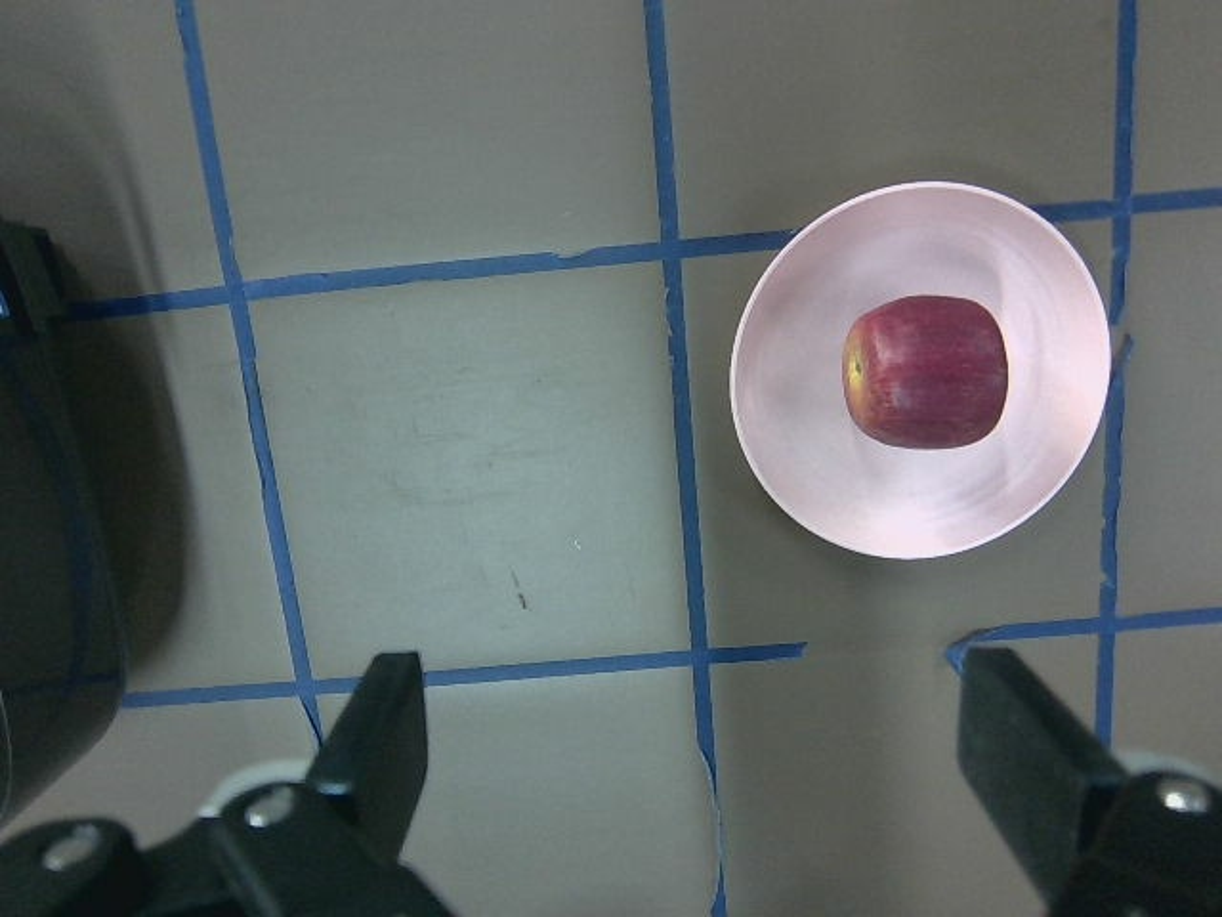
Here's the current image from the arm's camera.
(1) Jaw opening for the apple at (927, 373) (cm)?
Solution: 7.6 cm wide.
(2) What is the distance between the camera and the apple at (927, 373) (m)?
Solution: 0.410 m from the camera.
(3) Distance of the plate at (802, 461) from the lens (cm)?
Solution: Somewhere near 48.9 cm.
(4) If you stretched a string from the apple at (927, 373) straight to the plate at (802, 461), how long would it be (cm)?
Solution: 9.8 cm or so.
